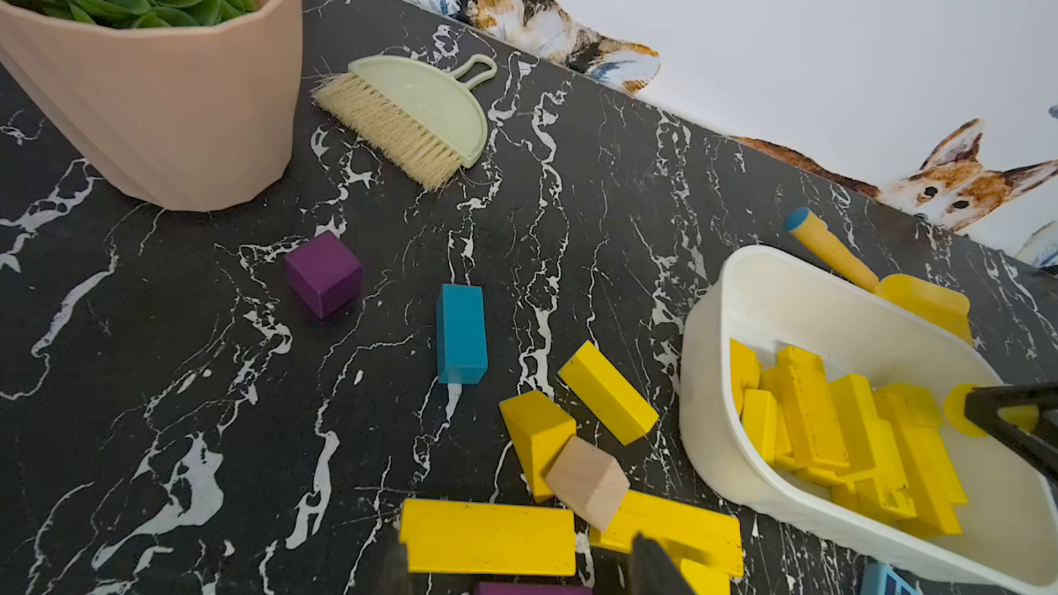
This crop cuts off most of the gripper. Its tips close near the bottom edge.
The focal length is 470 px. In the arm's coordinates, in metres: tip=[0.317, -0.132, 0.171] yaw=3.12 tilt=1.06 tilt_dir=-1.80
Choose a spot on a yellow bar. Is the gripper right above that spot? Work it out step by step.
Yellow bar: at (461, 539)
Spot straight below the gripper: (409, 592)
Offset right in the picture: about 0.021 m
Offset up in the picture: about 0.021 m
Picture right, in the arm's axes = (cos(yaw), sin(yaw)) = (cos(3.12), sin(3.12)) = (-1.000, 0.022)
Picture up, in the arm's axes = (-sin(yaw), cos(yaw)) = (-0.022, -1.000)
Move = offset right * picture right + offset up * picture up = 0.021 * (-1.000, 0.022) + 0.021 * (-0.022, -1.000) = (-0.021, -0.021) m
Target = tip + move = (0.317, -0.132) + (-0.021, -0.021) = (0.296, -0.153) m
Distance to move = sqrt((-0.021)^2 + (-0.021)^2) = 0.030 m
Lined up (within 0.02 m)? 0.030 >= 0.02, so no
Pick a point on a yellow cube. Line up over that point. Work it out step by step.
Yellow cube: at (590, 376)
Spot straight below the gripper: (409, 592)
Offset right in the picture: about 0.090 m
Offset up in the picture: about 0.105 m
Picture right, in the arm's axes = (cos(yaw), sin(yaw)) = (cos(3.12), sin(3.12)) = (-1.000, 0.022)
Picture up, in the arm's axes = (-sin(yaw), cos(yaw)) = (-0.022, -1.000)
Move = offset right * picture right + offset up * picture up = 0.090 * (-1.000, 0.022) + 0.105 * (-0.022, -1.000) = (-0.092, -0.103) m
Target = tip + move = (0.317, -0.132) + (-0.092, -0.103) = (0.225, -0.235) m
Distance to move = sqrt((-0.092)^2 + (-0.103)^2) = 0.138 m
Lined up already (within 0.02 m)? 0.138 >= 0.02, so no
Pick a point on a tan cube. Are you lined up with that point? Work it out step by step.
Tan cube: at (586, 478)
Spot straight below the gripper: (409, 592)
Offset right in the picture: about 0.078 m
Offset up in the picture: about 0.047 m
Picture right, in the arm's axes = (cos(yaw), sin(yaw)) = (cos(3.12), sin(3.12)) = (-1.000, 0.022)
Picture up, in the arm's axes = (-sin(yaw), cos(yaw)) = (-0.022, -1.000)
Move = offset right * picture right + offset up * picture up = 0.078 * (-1.000, 0.022) + 0.047 * (-0.022, -1.000) = (-0.079, -0.045) m
Target = tip + move = (0.317, -0.132) + (-0.079, -0.045) = (0.238, -0.177) m
Distance to move = sqrt((-0.079)^2 + (-0.045)^2) = 0.091 m
Lined up (within 0.02 m)? 0.091 >= 0.02, so no
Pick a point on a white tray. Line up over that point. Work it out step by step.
White tray: at (771, 304)
Spot straight below the gripper: (409, 592)
Offset right in the picture: about 0.241 m
Offset up in the picture: about 0.176 m
Picture right, in the arm's axes = (cos(yaw), sin(yaw)) = (cos(3.12), sin(3.12)) = (-1.000, 0.022)
Picture up, in the arm's axes = (-sin(yaw), cos(yaw)) = (-0.022, -1.000)
Move = offset right * picture right + offset up * picture up = 0.241 * (-1.000, 0.022) + 0.176 * (-0.022, -1.000) = (-0.245, -0.171) m
Target = tip + move = (0.317, -0.132) + (-0.245, -0.171) = (0.072, -0.303) m
Distance to move = sqrt((-0.245)^2 + (-0.171)^2) = 0.299 m
Lined up already (within 0.02 m)? 0.299 >= 0.02, so no
